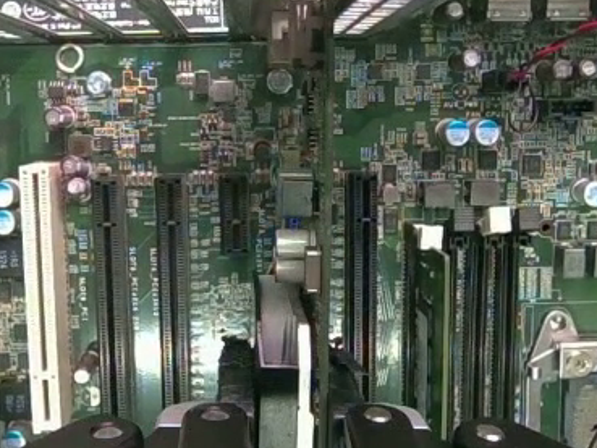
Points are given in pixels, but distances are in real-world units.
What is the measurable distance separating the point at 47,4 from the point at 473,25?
13.2 centimetres

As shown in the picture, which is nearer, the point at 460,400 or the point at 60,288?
the point at 60,288

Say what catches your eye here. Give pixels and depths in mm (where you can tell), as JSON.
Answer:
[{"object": "gpu", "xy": [288, 329]}, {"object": "white connector", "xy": [38, 275], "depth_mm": 196}]

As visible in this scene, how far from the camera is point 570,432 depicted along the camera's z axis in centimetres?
23.0

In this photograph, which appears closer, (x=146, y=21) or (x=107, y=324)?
(x=146, y=21)

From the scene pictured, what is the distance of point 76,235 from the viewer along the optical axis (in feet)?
0.674

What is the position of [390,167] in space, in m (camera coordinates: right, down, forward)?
(0.030, -0.019, 0.211)

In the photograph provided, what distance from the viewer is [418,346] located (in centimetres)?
21.2

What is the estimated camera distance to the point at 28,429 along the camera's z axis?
0.695ft

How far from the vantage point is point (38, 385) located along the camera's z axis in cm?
20.1

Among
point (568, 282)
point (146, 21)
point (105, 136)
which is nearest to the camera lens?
point (146, 21)

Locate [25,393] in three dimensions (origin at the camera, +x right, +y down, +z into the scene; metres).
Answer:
(-0.091, 0.057, 0.212)

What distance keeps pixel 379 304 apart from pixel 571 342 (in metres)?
0.067

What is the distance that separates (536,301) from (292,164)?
0.095 m

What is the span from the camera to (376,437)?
10.5cm

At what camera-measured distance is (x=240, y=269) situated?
0.698 ft

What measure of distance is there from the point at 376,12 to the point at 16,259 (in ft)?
0.450

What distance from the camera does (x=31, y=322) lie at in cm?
19.8
